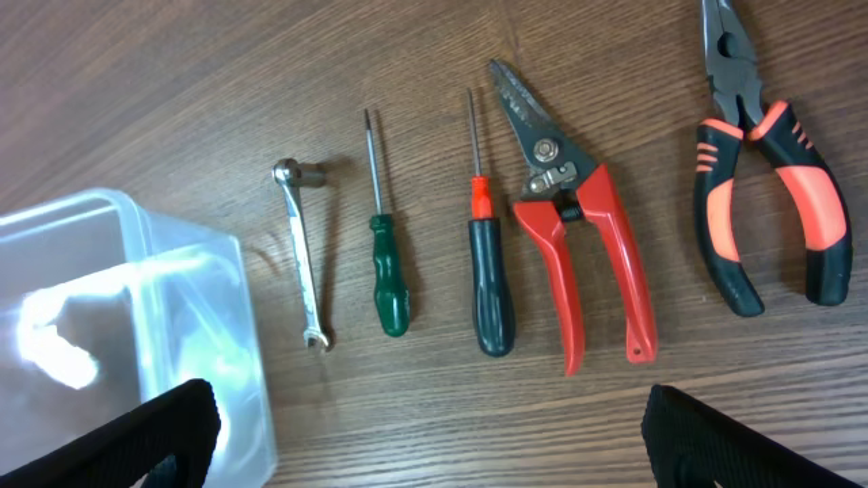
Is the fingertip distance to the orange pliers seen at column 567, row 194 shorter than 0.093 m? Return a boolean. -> False
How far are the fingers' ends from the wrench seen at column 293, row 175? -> Approx. 19.9 cm
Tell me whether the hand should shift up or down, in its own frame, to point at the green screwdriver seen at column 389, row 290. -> Down
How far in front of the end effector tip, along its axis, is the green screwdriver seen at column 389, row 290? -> Approx. 14.9 cm
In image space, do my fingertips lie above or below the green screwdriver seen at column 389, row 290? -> Below
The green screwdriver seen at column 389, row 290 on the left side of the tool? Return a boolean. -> True
